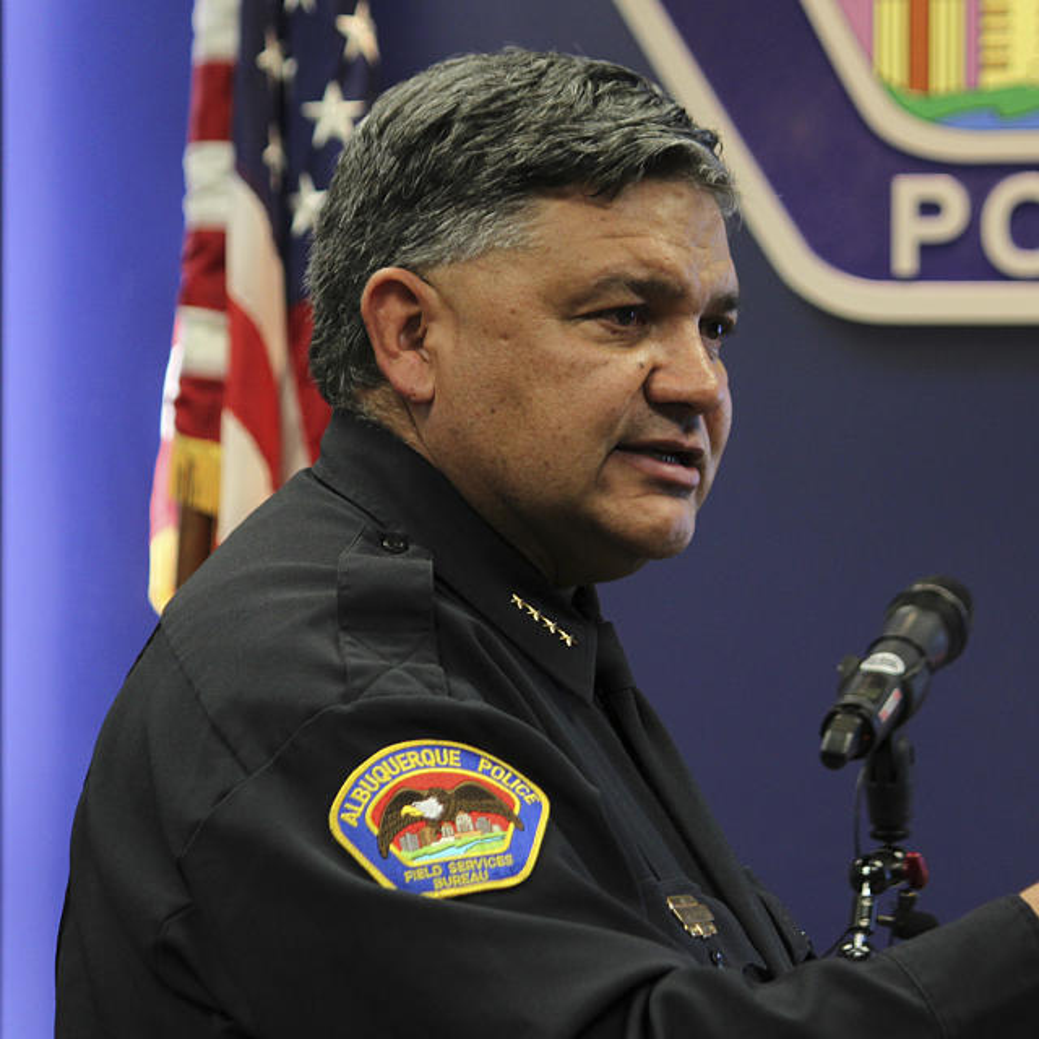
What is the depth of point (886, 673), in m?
3.875
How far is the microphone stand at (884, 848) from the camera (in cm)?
387.7
